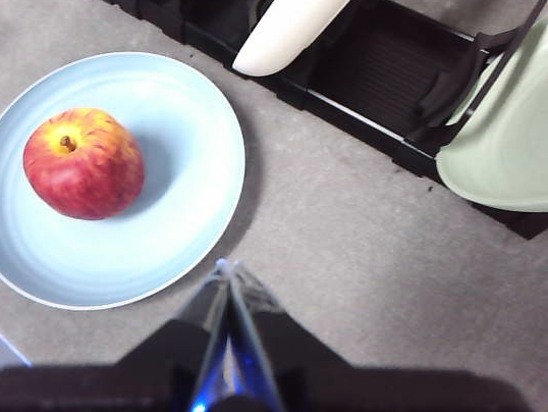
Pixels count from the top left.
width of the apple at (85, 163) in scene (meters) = 0.076
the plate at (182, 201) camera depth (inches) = 13.1
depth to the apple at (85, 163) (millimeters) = 277
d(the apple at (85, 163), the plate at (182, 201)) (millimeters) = 81
